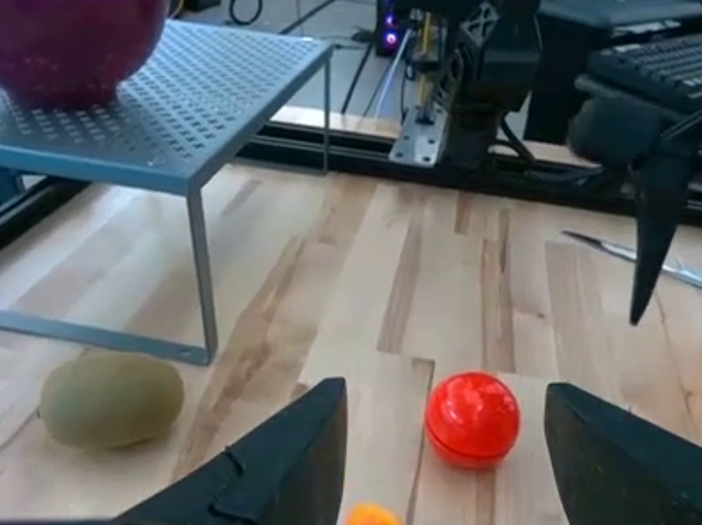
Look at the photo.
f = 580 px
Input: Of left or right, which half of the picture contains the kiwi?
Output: left
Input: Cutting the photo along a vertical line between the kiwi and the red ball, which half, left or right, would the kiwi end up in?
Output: left
